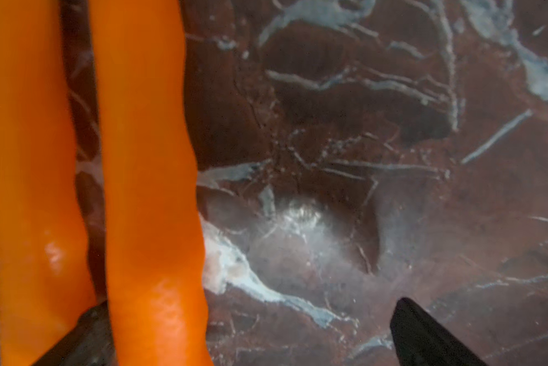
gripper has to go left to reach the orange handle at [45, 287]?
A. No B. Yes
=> B.
